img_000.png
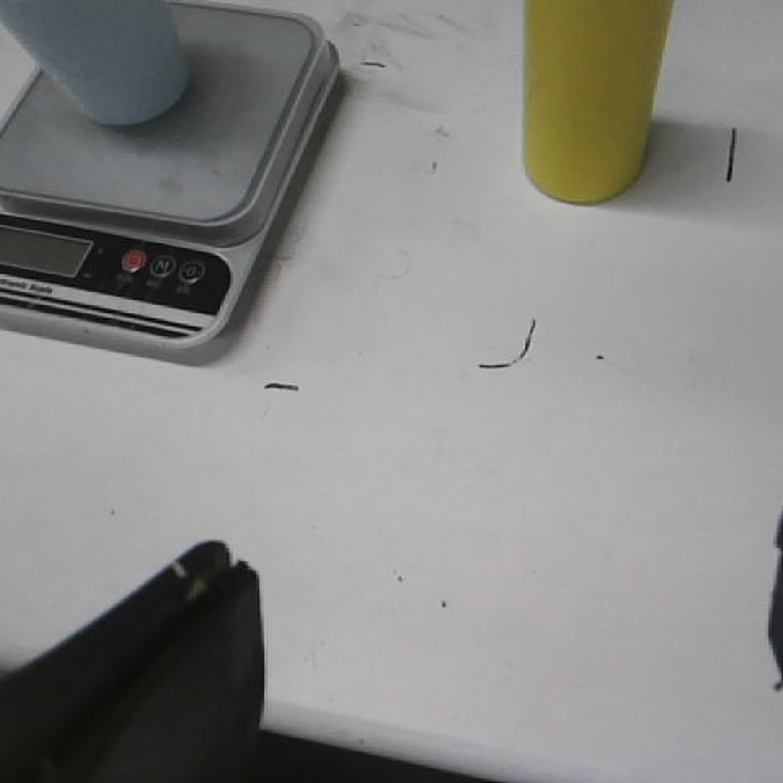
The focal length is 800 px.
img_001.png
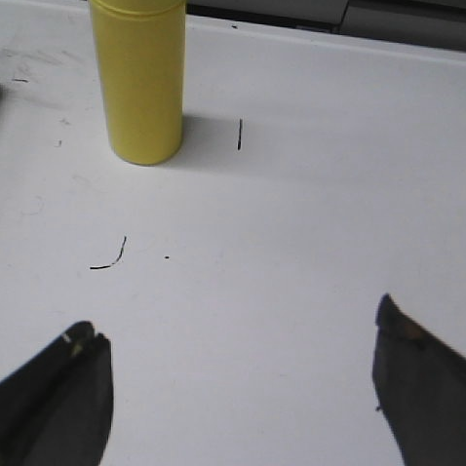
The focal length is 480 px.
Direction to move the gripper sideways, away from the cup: right.
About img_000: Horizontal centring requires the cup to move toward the left.
